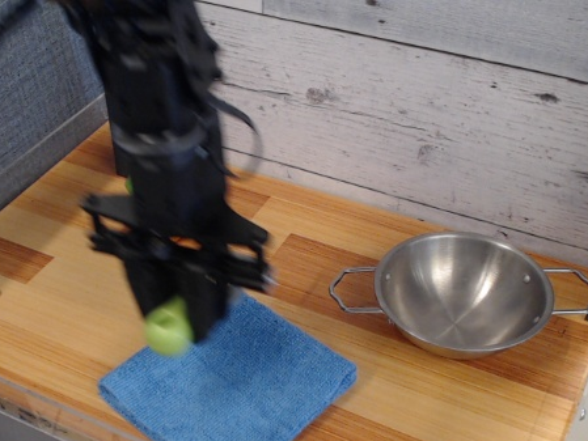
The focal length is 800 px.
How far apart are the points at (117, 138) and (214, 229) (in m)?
0.060
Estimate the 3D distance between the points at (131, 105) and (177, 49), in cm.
3.4
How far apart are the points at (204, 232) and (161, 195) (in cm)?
2.6
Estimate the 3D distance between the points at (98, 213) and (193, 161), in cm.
6.1
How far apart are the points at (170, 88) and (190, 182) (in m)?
0.048
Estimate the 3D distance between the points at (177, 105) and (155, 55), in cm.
2.2
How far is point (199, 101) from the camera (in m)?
0.343
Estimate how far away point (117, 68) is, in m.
0.330
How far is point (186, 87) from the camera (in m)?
0.334
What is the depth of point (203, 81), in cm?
34.4
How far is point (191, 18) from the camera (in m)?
0.323
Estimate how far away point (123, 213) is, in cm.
38.6
